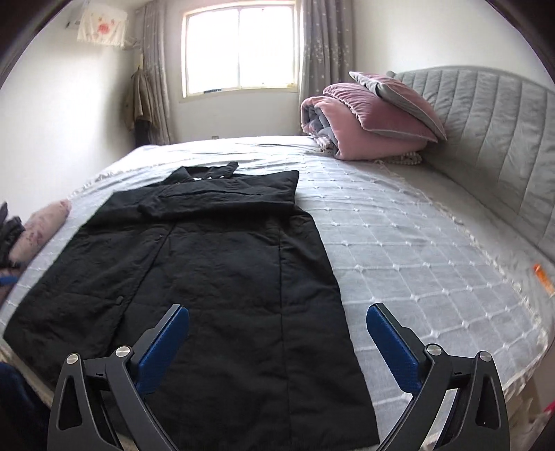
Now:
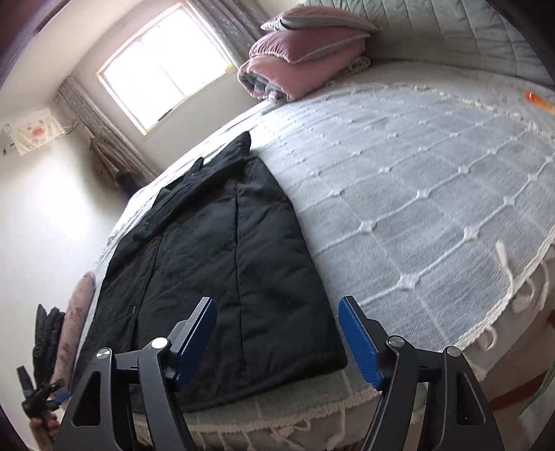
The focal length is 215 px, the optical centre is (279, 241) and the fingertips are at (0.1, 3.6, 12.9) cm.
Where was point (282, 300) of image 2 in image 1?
[338, 394]
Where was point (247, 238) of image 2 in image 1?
[295, 311]
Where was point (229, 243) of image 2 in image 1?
[272, 303]
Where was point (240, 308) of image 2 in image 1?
[288, 383]
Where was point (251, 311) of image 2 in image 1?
[300, 390]
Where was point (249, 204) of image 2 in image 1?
[296, 266]
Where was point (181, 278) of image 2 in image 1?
[198, 304]
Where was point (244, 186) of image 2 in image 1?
[291, 240]
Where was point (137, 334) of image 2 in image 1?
[120, 336]
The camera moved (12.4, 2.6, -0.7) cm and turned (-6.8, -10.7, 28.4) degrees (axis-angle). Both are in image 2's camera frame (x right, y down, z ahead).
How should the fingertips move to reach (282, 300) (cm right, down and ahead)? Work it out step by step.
In image 1: (338, 394)
Lens distortion: too large to triangulate
Depth ≈ 16.7 cm
Right of the camera = (x - centre x) × depth / focal length = (282 - 279) × 16.7 / 215 = 0.2 cm
Down from the camera = (y - centre y) × depth / focal length = (300 - 241) × 16.7 / 215 = 4.6 cm
Offset = (right, down, depth) - fingertips = (0.2, 4.6, 16.7) - (0.1, 3.6, 12.9) = (0.1, 1.0, 3.8) cm
Between the fingers? no
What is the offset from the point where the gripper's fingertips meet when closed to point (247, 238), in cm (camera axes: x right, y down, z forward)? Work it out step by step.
In image 1: (295, 311)
Lens distortion: small
Corrected for the turn = (295, 311) rotated by (6.8, 10.7, -28.4) degrees = (360, 261)
Disparity in x = 360 - 247 = 113 px
Pixels from centre = 360 - 279 = 81 px
Depth = (focal length × move right - pixels from centre × move ahead) / disparity = (215 × 12.4 - 81 × (-0.7)) / 113 = (2666 - (-56.7)) / 113 = 2722.7 / 113 = 24.1 cm
Right of the camera = (x - centre x) × depth / focal length = (247 - 279) × 24.1 / 215 = -3.6 cm
Down from the camera = (y - centre y) × depth / focal length = (238 - 241) × 24.1 / 215 = -0.3 cm
Offset = (right, down, depth) - fingertips = (-3.6, -0.3, 24.1) - (0.1, 3.6, 12.9) = (-3.7, -3.9, 11.2) cm
Between the fingers? no
